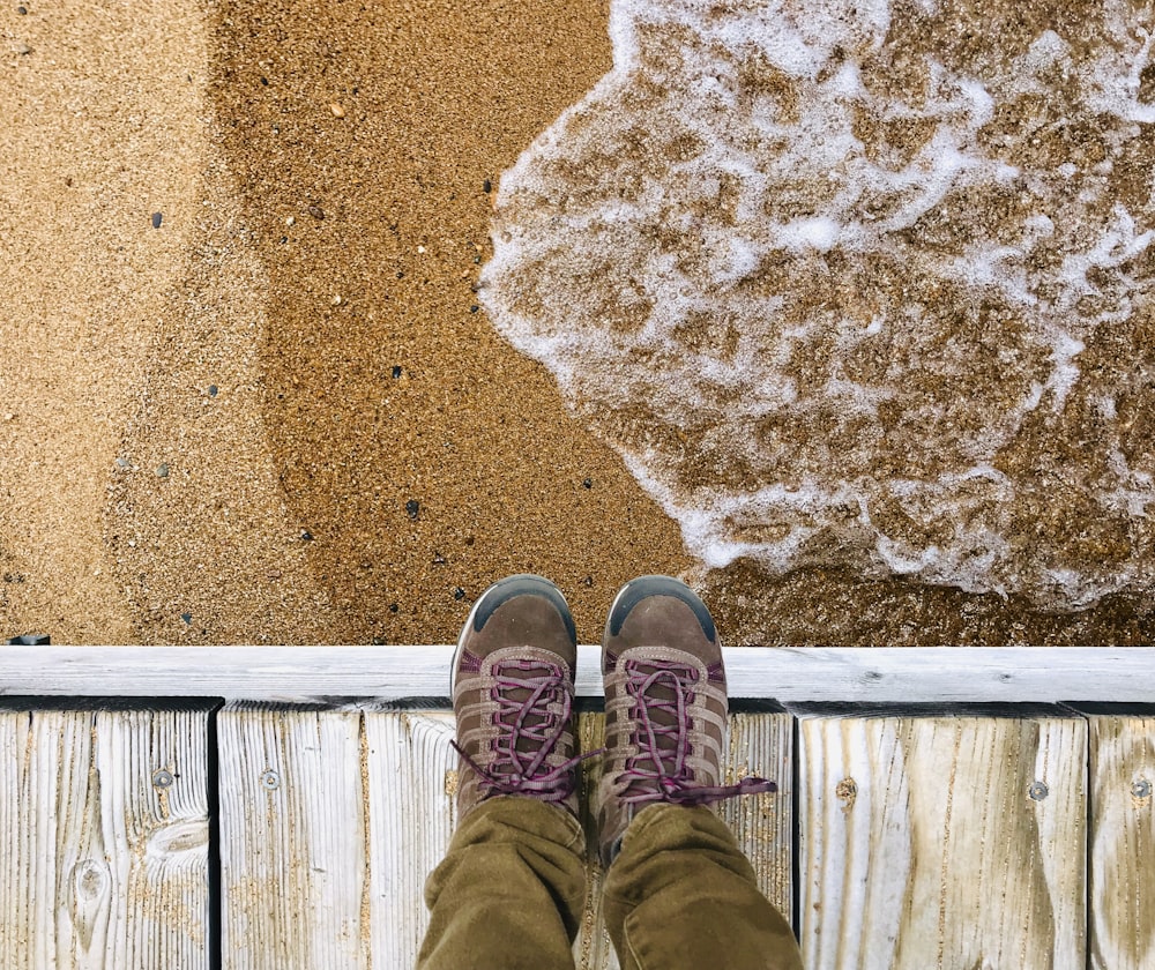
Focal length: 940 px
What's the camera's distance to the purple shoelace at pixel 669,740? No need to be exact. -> 75 centimeters
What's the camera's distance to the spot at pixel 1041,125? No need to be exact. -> 97 centimeters
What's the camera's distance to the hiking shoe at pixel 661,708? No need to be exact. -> 76 centimeters
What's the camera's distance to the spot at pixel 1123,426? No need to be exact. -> 96 centimeters
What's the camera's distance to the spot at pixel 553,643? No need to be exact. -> 79 centimeters
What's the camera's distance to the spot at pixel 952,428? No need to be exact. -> 97 centimeters
